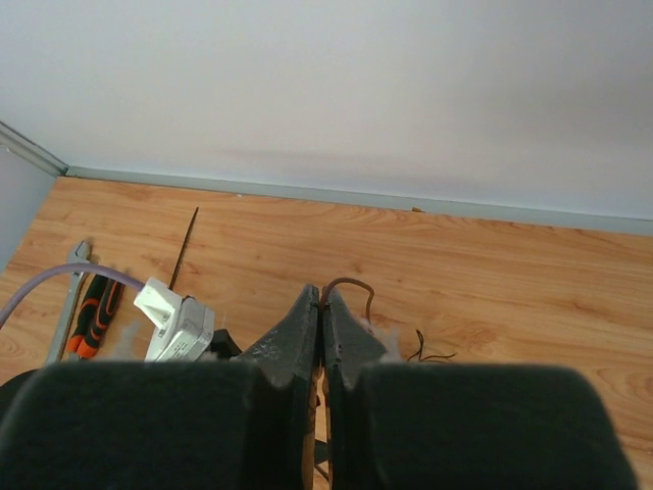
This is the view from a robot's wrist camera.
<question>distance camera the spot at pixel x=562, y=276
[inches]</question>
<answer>16.6 inches</answer>
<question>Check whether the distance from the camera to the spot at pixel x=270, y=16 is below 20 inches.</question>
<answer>yes</answer>
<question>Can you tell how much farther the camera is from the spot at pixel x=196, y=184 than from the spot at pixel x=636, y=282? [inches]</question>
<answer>11.4 inches</answer>
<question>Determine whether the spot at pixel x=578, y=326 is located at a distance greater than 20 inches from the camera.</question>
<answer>no</answer>
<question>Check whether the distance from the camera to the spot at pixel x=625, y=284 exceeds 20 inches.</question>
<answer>no</answer>
